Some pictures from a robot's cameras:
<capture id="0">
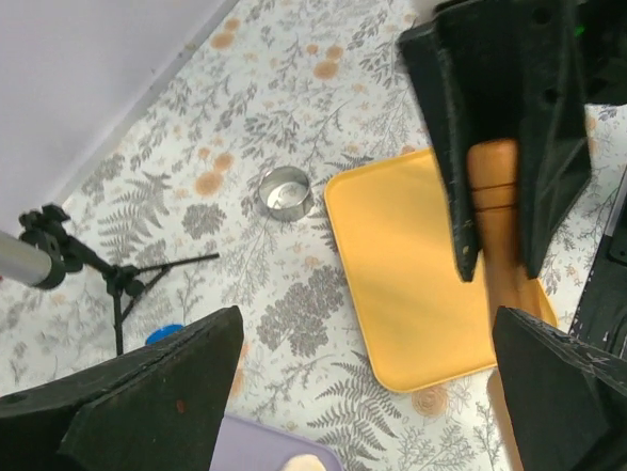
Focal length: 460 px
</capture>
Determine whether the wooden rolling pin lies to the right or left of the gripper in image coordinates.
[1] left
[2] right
2
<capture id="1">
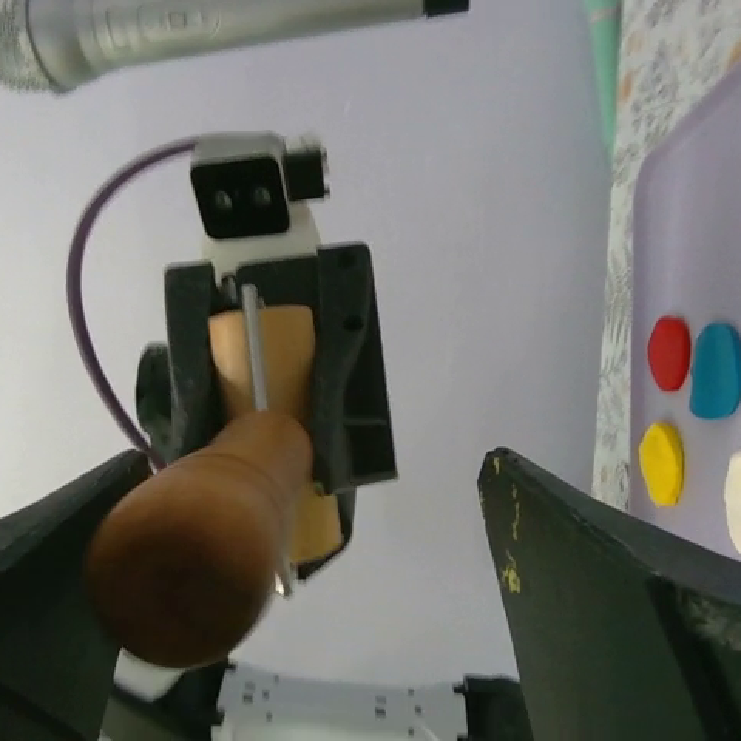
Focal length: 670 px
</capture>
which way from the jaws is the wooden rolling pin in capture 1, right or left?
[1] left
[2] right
1
